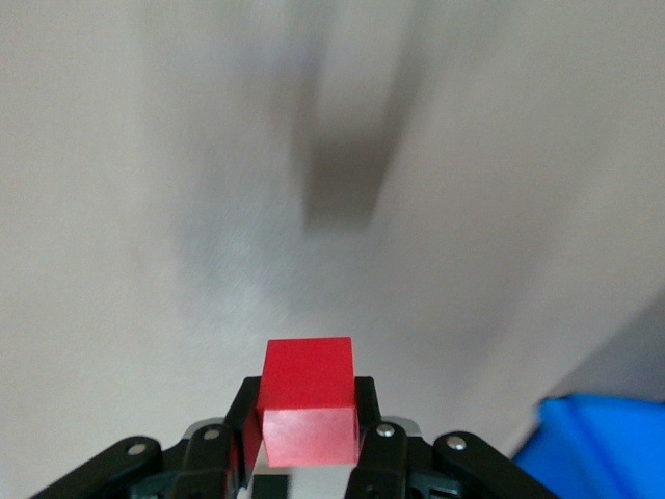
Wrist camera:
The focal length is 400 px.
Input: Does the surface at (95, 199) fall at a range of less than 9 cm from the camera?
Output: No.
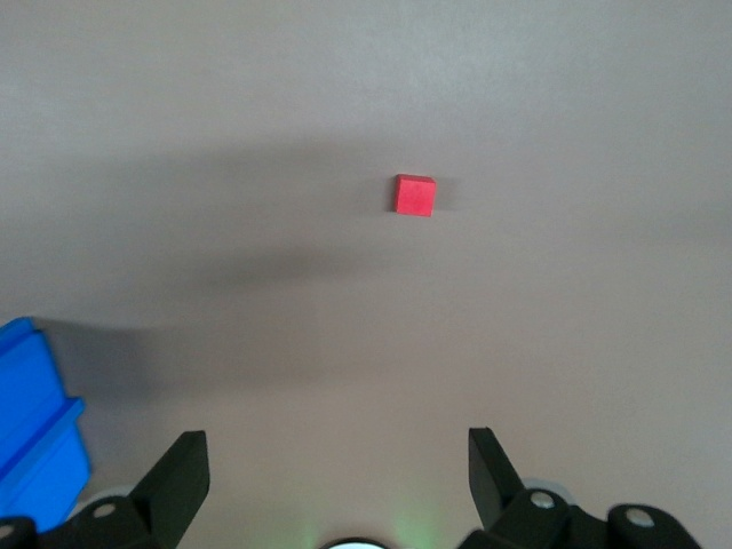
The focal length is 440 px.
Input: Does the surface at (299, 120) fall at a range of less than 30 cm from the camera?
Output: No.
